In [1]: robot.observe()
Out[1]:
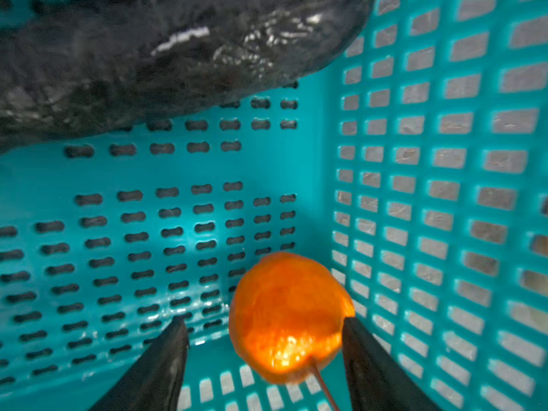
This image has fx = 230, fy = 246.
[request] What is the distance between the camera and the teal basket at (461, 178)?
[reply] 7.9 centimeters
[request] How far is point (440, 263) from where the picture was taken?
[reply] 8.9 centimeters
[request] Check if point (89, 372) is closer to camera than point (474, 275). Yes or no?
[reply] no
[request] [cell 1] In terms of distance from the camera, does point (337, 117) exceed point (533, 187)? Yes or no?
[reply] yes
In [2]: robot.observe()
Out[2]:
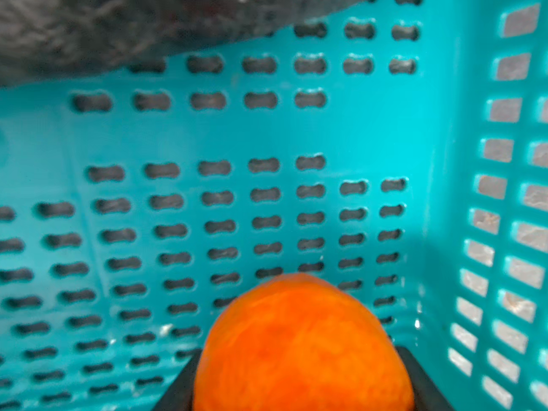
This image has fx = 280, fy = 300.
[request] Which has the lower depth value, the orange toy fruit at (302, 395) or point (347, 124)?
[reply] the orange toy fruit at (302, 395)
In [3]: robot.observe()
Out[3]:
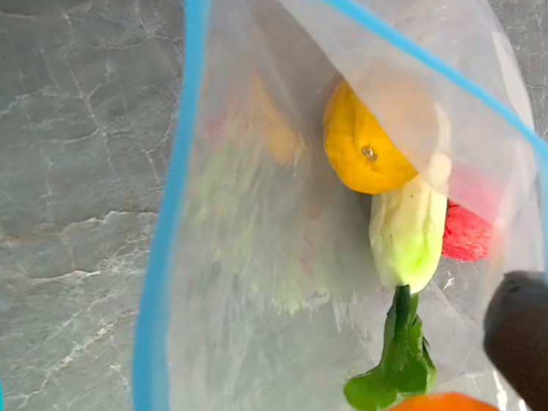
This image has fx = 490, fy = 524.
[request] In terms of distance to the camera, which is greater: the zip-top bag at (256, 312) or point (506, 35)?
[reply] point (506, 35)
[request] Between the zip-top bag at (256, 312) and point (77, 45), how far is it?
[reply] 14.0 centimeters
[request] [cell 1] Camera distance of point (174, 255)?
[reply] 11.1 centimeters
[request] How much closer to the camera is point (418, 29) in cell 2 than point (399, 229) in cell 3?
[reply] 19.7 centimeters
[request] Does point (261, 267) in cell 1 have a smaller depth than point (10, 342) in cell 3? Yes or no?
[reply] yes
